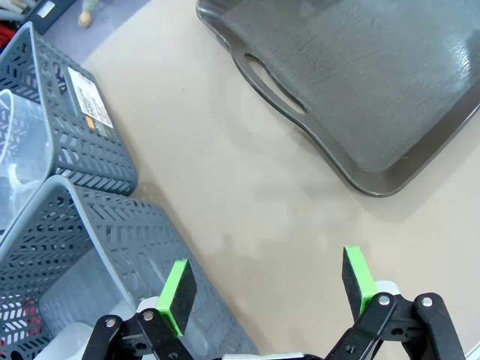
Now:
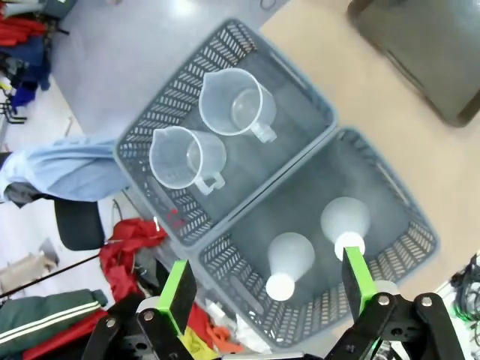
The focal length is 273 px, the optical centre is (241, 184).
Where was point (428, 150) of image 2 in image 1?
[310, 240]
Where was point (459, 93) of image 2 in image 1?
[392, 131]
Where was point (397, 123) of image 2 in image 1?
[250, 185]
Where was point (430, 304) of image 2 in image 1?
on the gripper
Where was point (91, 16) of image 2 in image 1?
[63, 37]
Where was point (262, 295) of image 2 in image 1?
out of view
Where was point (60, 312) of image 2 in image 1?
out of view
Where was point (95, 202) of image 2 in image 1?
hidden
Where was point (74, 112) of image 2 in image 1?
hidden
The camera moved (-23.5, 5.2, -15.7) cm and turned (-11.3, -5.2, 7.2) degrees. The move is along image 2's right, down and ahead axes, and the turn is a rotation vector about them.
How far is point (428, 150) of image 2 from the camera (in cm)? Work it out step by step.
In image 1: (310, 240)
Lens distortion: too large to triangulate
Depth ~ 38.9 cm
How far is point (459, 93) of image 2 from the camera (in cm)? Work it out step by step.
In image 1: (392, 131)
Lens distortion: too large to triangulate
Depth ~ 35.0 cm
